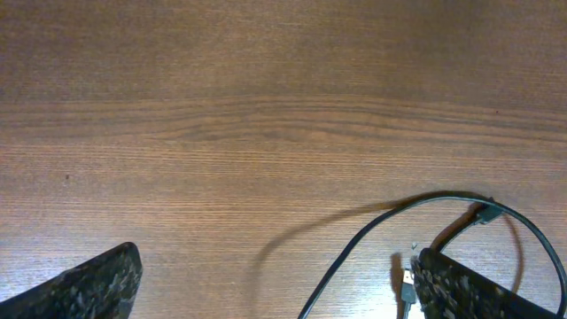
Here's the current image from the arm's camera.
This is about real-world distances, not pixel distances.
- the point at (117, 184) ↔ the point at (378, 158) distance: 9.3 inches
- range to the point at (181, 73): 10.1 inches
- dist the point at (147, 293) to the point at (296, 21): 11.0 inches
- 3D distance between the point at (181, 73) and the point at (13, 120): 5.8 inches
